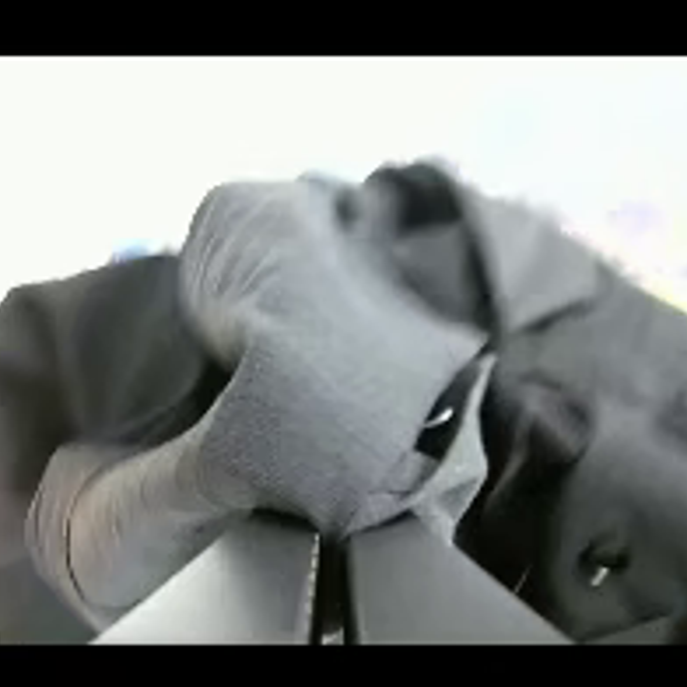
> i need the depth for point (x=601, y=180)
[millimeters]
Around 553 mm.
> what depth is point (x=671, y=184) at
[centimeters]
Around 58.9 cm.
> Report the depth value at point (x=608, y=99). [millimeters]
Around 552 mm.
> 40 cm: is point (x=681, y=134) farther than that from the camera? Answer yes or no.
Yes.
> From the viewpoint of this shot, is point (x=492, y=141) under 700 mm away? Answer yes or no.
Yes.
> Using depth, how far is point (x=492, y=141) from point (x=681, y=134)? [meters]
Around 0.171 m.
